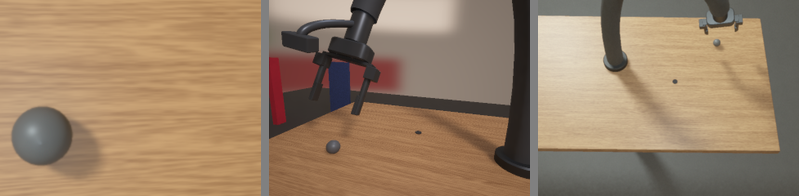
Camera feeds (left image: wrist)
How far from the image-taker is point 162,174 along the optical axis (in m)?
0.222

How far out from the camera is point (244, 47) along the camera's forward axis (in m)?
0.219

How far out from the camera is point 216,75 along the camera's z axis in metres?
0.219

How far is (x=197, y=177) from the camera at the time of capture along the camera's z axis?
22.6 cm

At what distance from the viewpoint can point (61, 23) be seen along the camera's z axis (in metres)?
0.203

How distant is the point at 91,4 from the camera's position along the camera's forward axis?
20.4 cm

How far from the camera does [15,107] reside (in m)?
0.205

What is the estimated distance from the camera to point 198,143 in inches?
8.77

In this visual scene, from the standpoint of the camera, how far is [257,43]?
0.220m
